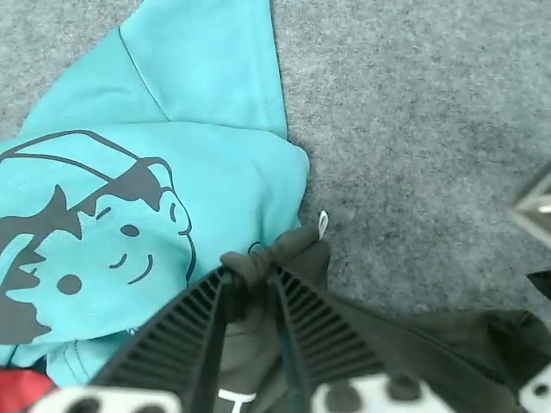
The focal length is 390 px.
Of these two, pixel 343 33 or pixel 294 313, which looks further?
pixel 343 33

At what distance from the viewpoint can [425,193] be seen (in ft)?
0.769

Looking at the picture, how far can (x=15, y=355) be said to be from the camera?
0.616 feet

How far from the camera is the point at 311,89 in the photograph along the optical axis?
0.239m

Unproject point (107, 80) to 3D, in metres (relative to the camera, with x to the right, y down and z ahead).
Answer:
(-0.097, -0.075, 0.239)

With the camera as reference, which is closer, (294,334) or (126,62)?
(294,334)

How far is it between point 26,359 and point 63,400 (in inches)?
5.77

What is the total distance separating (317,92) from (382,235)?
0.310 feet

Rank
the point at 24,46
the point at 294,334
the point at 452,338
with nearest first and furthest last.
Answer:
1. the point at 294,334
2. the point at 452,338
3. the point at 24,46

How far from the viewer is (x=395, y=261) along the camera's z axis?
9.00 inches

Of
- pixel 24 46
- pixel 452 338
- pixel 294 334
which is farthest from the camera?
pixel 24 46

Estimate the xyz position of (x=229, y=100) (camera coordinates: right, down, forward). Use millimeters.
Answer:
(-23, -63, 240)

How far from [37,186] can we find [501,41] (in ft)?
0.939

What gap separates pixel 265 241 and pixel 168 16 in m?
0.154

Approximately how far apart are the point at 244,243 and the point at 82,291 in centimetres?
8.1

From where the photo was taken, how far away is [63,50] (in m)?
0.254

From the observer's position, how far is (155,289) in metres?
0.190

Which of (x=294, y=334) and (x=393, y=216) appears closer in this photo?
(x=294, y=334)

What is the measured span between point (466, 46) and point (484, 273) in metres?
0.139

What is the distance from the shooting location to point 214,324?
0.104 meters

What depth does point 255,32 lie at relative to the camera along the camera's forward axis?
245 millimetres

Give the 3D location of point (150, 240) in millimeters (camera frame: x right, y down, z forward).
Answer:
(-61, 20, 204)

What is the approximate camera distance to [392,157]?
9.27 inches
